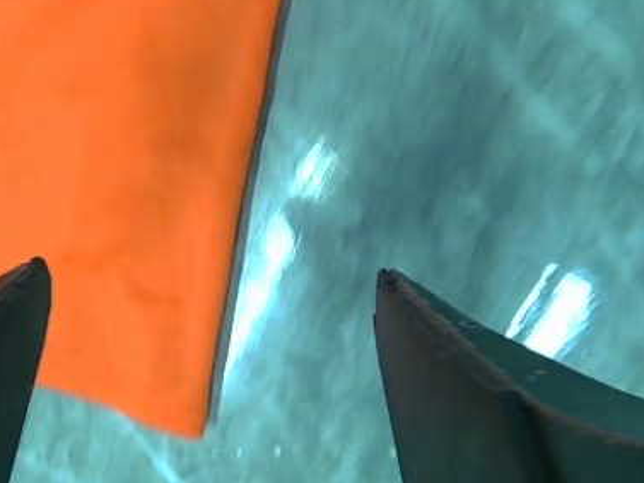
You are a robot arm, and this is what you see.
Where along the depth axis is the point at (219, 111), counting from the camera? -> 24.8 cm.
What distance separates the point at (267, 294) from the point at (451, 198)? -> 7.6 cm.
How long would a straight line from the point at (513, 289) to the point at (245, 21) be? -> 13.4 cm.
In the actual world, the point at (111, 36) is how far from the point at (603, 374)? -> 21.6 cm.
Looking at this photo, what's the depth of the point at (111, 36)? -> 25.3 cm.
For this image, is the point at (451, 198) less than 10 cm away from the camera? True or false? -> False.
